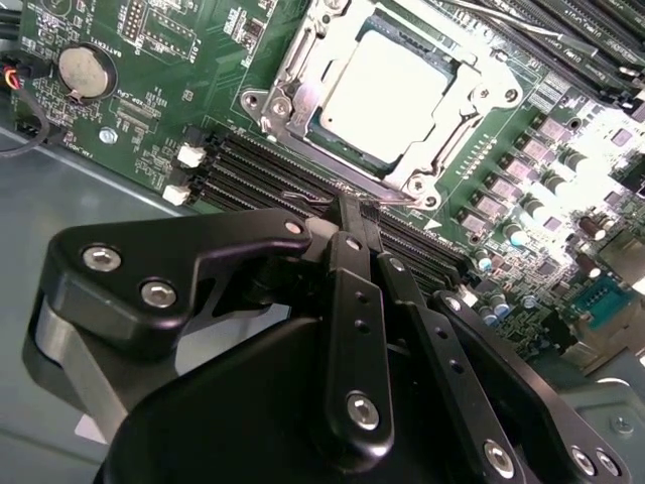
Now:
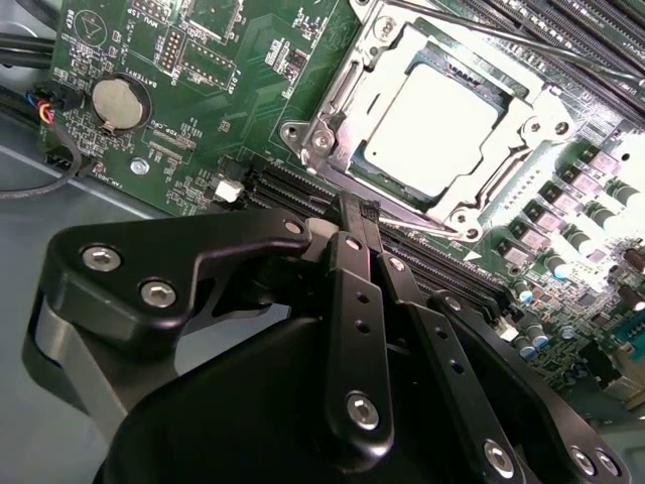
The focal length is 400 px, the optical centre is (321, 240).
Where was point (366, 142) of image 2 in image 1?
[321, 109]
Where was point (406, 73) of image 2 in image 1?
[357, 39]
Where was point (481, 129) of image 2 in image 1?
[432, 96]
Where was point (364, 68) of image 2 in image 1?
[316, 35]
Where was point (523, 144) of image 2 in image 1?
[474, 111]
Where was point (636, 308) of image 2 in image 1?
[591, 274]
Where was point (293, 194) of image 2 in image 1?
[256, 162]
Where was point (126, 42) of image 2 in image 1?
[90, 12]
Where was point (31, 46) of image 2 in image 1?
[1, 18]
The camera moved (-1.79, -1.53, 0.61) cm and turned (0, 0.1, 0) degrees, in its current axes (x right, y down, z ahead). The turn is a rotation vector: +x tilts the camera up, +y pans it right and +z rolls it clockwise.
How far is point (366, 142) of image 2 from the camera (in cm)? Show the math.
Match in image 1: (321, 109)
Lens distortion: small
Without the rotation = (321, 109) rotated by (0, -0.1, 0) degrees = (320, 109)
Parallax in x = 320 - 366 = -46 px
Pixels from centre = 320 - 321 = -1 px
Depth = (focal length · move right - pixels from centre · move ahead) / parallax = (400 · (-1.79) - (-1) · 0.61) / (-46) = (-716 - (-0.61)) / (-46) = -715.39 / (-46) = 15.6 cm
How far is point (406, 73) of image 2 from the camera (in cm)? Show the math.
Match in image 1: (357, 39)
Lens distortion: small
Without the rotation = (357, 39) rotated by (0, -0.1, 0) degrees = (356, 39)
Parallax in x = 356 - 406 = -50 px
Pixels from centre = 356 - 321 = 35 px
Depth = (focal length · move right - pixels from centre · move ahead) / parallax = (400 · (-1.79) - 35 · 0.61) / (-50) = (-716 - 21.35) / (-50) = -737.35 / (-50) = 14.7 cm
